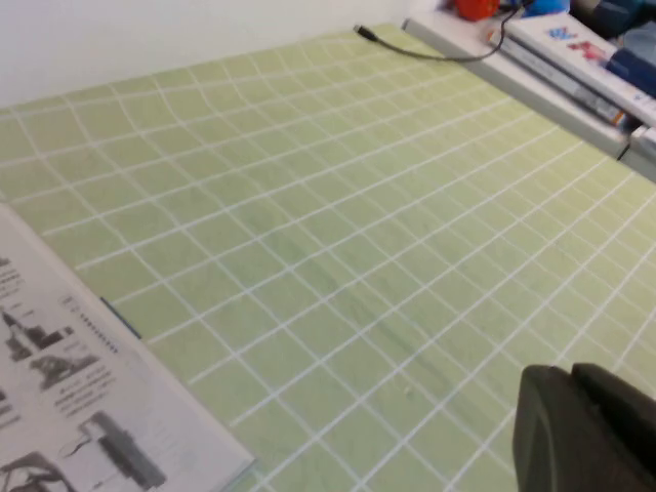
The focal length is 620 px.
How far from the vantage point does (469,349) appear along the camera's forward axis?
52.2 centimetres

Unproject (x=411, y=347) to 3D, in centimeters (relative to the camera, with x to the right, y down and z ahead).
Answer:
(7.1, 7.7, 50.5)

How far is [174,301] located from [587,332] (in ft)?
1.25

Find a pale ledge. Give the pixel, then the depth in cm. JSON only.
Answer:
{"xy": [531, 80], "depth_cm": 98.0}

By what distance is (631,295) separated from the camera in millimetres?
654

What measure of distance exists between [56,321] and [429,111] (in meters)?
0.57

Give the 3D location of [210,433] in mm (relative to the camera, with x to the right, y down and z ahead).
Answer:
(-72, 114, 393)

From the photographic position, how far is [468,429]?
0.46 meters

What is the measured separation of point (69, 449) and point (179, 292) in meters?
0.15

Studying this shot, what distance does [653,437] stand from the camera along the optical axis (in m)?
0.09

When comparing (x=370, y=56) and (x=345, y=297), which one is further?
(x=370, y=56)

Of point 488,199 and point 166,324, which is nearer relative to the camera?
point 166,324

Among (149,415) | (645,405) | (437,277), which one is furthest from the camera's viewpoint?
(437,277)

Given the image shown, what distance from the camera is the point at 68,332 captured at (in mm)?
417

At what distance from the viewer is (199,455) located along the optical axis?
0.38 m

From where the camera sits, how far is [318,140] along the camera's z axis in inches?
27.52

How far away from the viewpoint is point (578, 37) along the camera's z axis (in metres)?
1.07

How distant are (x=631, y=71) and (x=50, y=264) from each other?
914 millimetres
